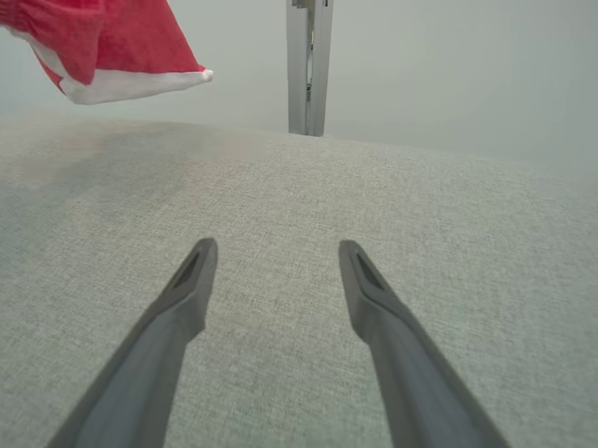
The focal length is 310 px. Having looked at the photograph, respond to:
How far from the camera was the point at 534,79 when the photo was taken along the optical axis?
19.80 inches

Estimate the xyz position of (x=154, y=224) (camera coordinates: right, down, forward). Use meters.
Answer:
(-0.102, 0.000, 0.208)

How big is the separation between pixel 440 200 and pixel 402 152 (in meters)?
0.097

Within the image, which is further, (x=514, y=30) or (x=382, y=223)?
(x=514, y=30)

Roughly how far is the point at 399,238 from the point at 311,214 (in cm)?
6.0

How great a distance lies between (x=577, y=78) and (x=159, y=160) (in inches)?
24.01

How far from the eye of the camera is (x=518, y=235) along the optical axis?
0.699ft

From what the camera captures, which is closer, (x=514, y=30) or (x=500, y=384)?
(x=500, y=384)

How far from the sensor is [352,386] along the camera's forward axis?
0.441 ft

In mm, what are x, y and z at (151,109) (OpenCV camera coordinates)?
(-355, -278, 709)

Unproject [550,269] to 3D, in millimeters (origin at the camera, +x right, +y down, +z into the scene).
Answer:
(146, 26, 190)

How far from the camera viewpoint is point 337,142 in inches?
13.45

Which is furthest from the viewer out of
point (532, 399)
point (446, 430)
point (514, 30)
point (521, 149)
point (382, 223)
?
point (521, 149)

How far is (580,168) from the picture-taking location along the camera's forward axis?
0.564 meters

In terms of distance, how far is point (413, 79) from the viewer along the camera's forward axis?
0.545 meters

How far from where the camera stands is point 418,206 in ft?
0.765

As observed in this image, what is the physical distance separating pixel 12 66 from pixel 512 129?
117.4 cm

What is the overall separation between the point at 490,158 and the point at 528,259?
0.158 m

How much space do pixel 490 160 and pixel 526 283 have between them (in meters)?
0.175

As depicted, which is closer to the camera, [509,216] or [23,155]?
[509,216]

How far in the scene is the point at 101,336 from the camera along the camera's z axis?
5.71 inches

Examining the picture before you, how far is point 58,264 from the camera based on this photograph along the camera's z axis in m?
0.179

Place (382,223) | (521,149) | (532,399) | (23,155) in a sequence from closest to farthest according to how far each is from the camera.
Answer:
(532,399) → (382,223) → (23,155) → (521,149)
